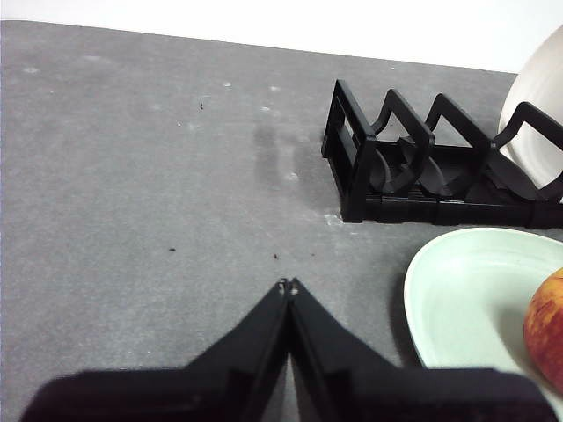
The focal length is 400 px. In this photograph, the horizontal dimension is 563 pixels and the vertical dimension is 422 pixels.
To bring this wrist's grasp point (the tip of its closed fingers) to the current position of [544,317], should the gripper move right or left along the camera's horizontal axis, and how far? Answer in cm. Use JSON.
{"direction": "right", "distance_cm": 14.1}

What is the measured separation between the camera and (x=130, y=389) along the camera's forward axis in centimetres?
5.4

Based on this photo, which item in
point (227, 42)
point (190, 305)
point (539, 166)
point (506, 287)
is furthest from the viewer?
point (227, 42)

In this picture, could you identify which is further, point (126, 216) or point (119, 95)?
point (119, 95)

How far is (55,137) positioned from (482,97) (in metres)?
0.59

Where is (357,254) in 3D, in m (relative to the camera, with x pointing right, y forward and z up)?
(0.053, 0.304, -0.033)

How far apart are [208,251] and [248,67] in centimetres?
39.5

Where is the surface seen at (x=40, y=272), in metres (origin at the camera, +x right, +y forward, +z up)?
(-0.155, 0.252, -0.038)

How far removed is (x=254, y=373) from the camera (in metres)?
0.08

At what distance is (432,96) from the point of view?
60.9 cm

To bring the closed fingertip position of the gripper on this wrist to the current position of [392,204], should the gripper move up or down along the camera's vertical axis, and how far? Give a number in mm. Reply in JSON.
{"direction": "up", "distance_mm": 33}

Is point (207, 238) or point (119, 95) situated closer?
point (207, 238)

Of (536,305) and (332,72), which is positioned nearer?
(536,305)

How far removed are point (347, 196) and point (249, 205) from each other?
0.268 ft

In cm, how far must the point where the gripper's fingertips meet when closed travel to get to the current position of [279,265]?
15.1

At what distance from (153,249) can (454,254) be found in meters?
0.22

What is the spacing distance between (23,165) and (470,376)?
0.38 meters

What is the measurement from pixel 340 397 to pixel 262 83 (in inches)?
21.20

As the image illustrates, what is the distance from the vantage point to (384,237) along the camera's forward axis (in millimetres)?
325

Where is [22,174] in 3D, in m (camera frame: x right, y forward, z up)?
(-0.215, 0.325, 0.030)

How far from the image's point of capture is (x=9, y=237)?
0.27 m

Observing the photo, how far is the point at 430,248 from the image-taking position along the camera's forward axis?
0.28m

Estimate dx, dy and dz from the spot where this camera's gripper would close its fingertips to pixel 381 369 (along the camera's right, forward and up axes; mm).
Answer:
(14, -74, 4)

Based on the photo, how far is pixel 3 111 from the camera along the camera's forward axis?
399 mm

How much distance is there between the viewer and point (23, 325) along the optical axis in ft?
0.73

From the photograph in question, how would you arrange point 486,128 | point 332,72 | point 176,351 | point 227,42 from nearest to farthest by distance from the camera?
point 176,351 < point 486,128 < point 332,72 < point 227,42

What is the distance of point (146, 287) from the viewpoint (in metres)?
0.25
